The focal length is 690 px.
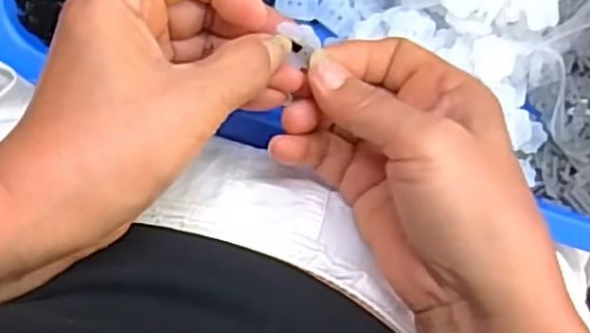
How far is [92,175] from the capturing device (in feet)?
0.703

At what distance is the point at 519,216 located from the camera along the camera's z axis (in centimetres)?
25.2

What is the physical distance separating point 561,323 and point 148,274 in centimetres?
14.4

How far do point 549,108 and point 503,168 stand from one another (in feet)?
0.507

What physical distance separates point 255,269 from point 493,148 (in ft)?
0.324

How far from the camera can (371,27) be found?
0.360m

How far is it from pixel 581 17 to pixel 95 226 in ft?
0.863

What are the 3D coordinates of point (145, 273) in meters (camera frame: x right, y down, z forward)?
(-0.054, 0.039, 0.246)

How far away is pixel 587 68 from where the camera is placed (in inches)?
15.83

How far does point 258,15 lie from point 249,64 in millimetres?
21

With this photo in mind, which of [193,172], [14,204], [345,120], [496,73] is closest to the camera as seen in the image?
[14,204]

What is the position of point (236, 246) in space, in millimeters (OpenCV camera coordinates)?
(-24, 31, 275)

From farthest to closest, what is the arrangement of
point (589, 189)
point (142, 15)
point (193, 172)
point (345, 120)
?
point (589, 189)
point (193, 172)
point (345, 120)
point (142, 15)

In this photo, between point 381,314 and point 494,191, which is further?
point 381,314

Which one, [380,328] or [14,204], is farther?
[380,328]

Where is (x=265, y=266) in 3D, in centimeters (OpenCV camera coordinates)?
(-1.2, 3.8, 27.0)

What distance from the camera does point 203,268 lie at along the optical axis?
0.258 m

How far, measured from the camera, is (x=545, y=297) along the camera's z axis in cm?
25.0

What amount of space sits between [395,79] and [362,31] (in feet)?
0.241

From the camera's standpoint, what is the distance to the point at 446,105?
27.6cm

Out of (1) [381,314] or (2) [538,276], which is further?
(1) [381,314]

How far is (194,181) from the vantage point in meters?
0.297

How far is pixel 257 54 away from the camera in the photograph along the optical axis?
25.4cm
